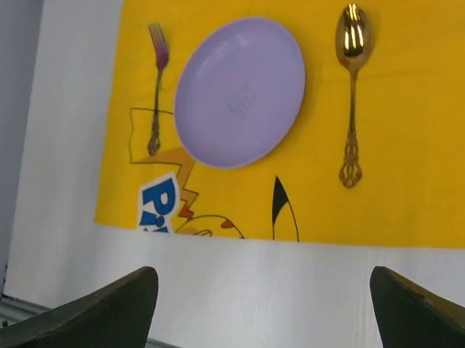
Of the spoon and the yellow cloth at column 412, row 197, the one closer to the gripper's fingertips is the yellow cloth.
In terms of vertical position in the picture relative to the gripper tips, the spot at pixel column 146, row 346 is further down.
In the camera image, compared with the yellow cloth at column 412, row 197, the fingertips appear lower.
